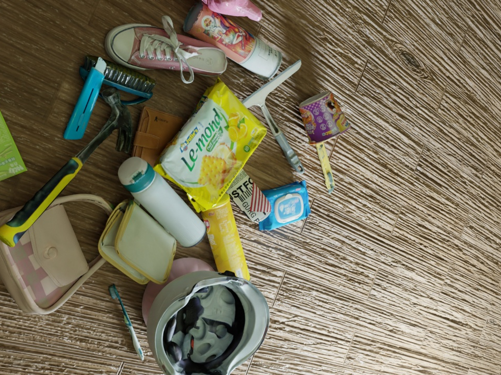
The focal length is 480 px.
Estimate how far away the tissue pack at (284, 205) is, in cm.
115.8
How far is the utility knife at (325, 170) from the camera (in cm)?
123.7
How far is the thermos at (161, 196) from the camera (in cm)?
93.7
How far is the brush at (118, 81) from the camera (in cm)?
90.3
